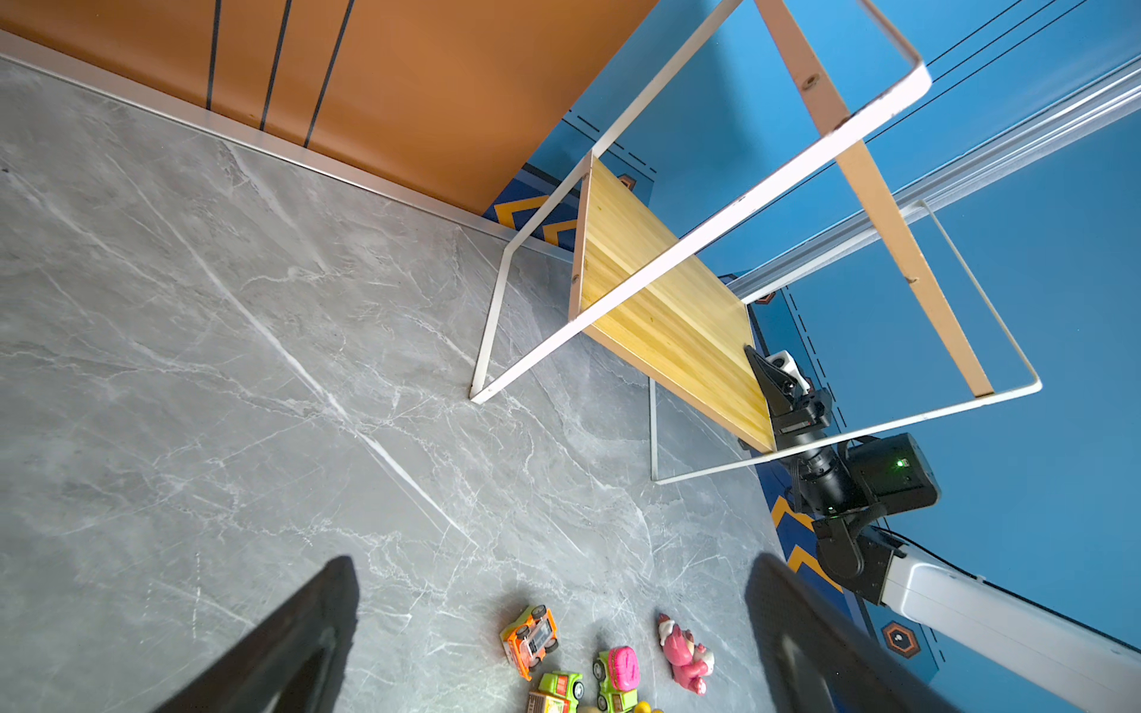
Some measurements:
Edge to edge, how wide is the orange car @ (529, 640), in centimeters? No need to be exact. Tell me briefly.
The real-world width of the orange car @ (529, 640) is close to 4 centimeters.
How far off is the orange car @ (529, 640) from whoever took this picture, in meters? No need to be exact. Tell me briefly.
Measured from the camera, the orange car @ (529, 640) is 0.31 meters away.
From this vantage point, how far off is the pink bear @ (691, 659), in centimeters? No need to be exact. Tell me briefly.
The range from the camera to the pink bear @ (691, 659) is 42 centimeters.
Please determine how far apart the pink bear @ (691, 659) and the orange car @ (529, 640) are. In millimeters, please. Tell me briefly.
The distance from the pink bear @ (691, 659) to the orange car @ (529, 640) is 216 millimeters.
